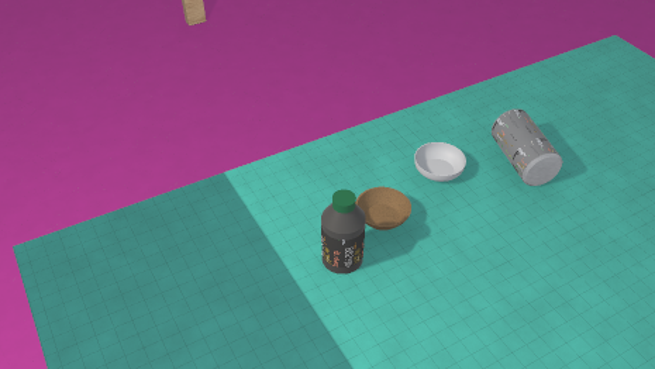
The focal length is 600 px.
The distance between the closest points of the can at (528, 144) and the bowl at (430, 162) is 67 mm.
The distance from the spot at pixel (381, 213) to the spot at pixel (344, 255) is 127 mm.
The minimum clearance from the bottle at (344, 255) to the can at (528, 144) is 283 mm.
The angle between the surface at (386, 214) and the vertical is 89°.
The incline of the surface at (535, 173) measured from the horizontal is 89°.
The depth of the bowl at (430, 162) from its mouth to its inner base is 23 mm.
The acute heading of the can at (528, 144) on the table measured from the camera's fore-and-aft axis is 14°.
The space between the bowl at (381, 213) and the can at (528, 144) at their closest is 188 mm.
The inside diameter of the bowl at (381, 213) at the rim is 76 mm.
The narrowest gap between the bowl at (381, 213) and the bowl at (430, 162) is 64 mm.
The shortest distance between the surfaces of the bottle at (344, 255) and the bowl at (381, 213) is 25 mm.
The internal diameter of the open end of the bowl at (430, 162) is 79 mm.
